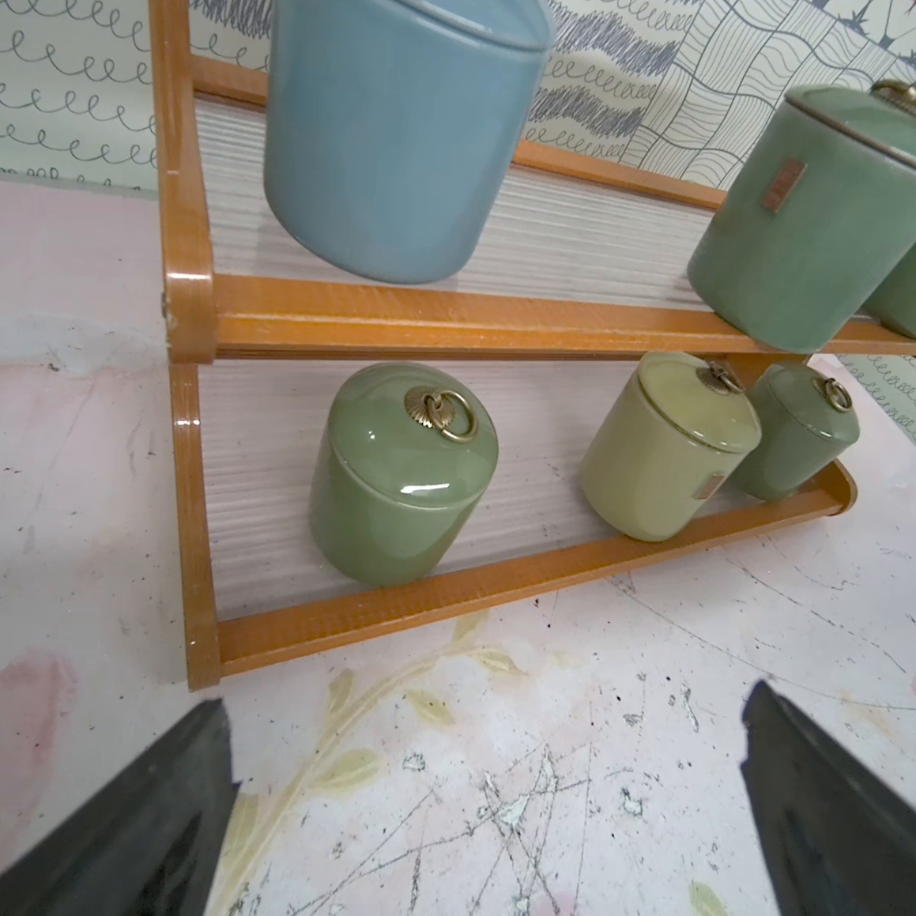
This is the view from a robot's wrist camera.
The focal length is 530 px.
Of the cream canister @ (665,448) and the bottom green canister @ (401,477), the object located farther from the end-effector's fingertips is the cream canister.
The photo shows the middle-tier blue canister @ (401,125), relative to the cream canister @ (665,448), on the left.
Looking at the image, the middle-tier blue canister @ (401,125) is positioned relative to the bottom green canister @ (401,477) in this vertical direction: up.
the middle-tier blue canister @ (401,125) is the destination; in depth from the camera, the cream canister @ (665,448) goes closer
